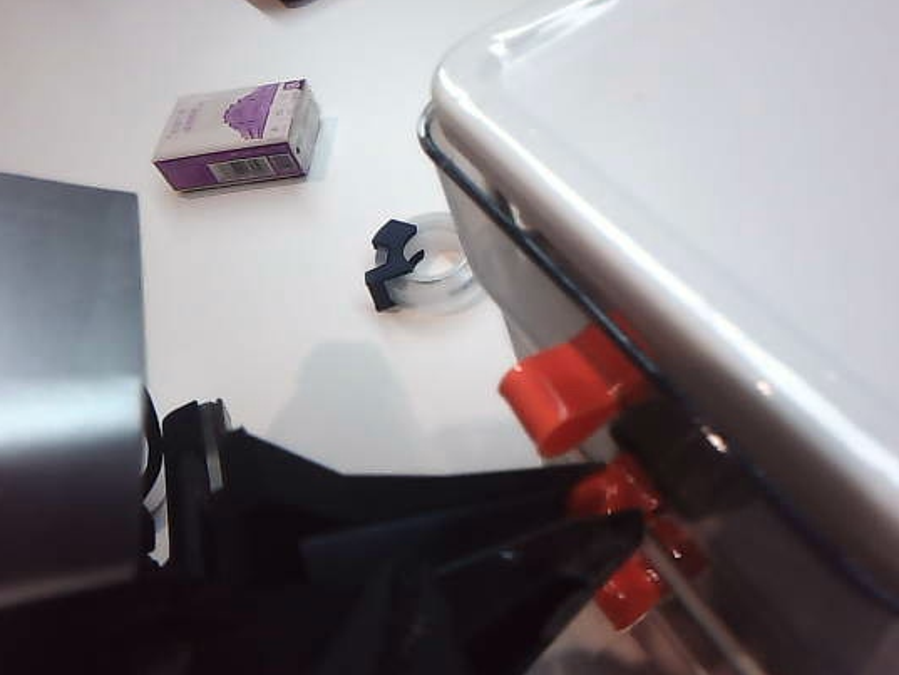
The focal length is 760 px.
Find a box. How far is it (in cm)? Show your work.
Pixel: (238, 136)
Endpoints: (156, 148), (318, 125)
Span in pixels = sqrt((318 - 156)**2 + (148 - 125)**2) = 164 px
True span ~ 8.3 cm
Depth = focal length * true span / span in pixels = 760 * 8.3 / 164 = 38.5 cm
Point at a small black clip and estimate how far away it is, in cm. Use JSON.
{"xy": [392, 262], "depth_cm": 32.1}
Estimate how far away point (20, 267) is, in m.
0.086
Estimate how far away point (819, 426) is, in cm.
9.0
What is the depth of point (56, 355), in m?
0.078
